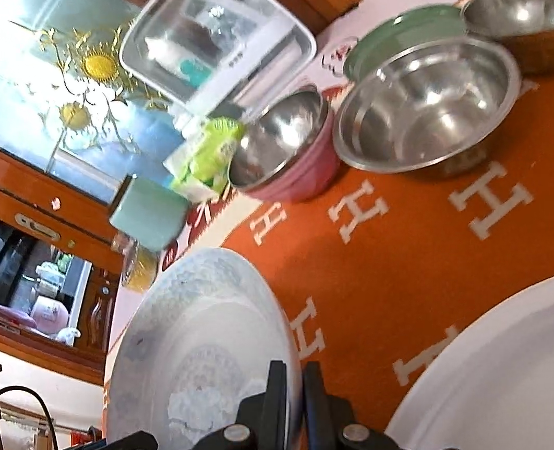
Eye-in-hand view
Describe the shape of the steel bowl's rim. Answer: The steel bowl's rim is round.
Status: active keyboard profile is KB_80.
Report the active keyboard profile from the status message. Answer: The active keyboard profile is KB_80.
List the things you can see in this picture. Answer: There are white dishes, metal bowls, a green bowl, a pink bowl, a light green cup, a green and white packet, a clear-lidded container, a patterned orange cloth and a black gripper.
Give me the depth of the surface at (399, 269). Answer in cm. Round it. Answer in a sentence. Answer: The depth of the surface at (399, 269) is 19 centimeters.
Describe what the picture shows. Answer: A black gripper is at the edge of a white dish on a table with an orange patterned cloth, with several bowls and other household items around it.
How far into the scene is the surface at (231, 443), counting from the camera? Answer in cm. Round it. Answer in a sentence. Answer: The range from the camera to the surface at (231, 443) is 6 centimeters.
